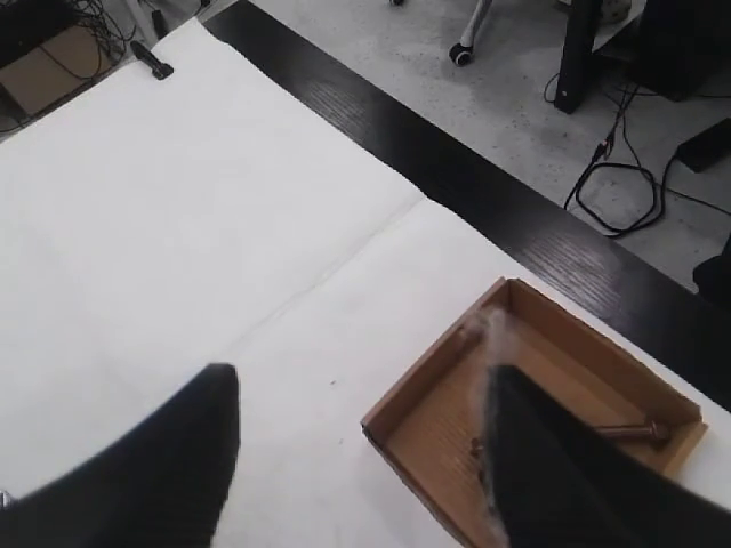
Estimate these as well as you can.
<question>Identify the one closer to the camera: the spot at [286, 104] or the spot at [585, 202].
A) the spot at [585, 202] B) the spot at [286, 104]</question>
<answer>B) the spot at [286, 104]</answer>
<question>The spot at [222, 146] — depth?
A) 28 centimeters B) 60 centimeters C) 131 centimeters</question>
<answer>B) 60 centimeters</answer>
<question>Camera-to-spot at [42, 438] range?
A) 45 centimeters B) 152 centimeters C) 279 centimeters D) 82 centimeters</question>
<answer>A) 45 centimeters</answer>
<question>Need depth of the spot at [704, 156] from the camera.
A) 70 centimeters B) 576 centimeters C) 286 centimeters D) 142 centimeters</question>
<answer>D) 142 centimeters</answer>
<question>Check whether the distance from the camera to the spot at [540, 188] is below 260 centimeters.
A) Yes B) No</question>
<answer>A) Yes</answer>
<question>Estimate the distance from the camera to the spot at [613, 104].
A) 105 centimeters B) 158 centimeters</question>
<answer>B) 158 centimeters</answer>
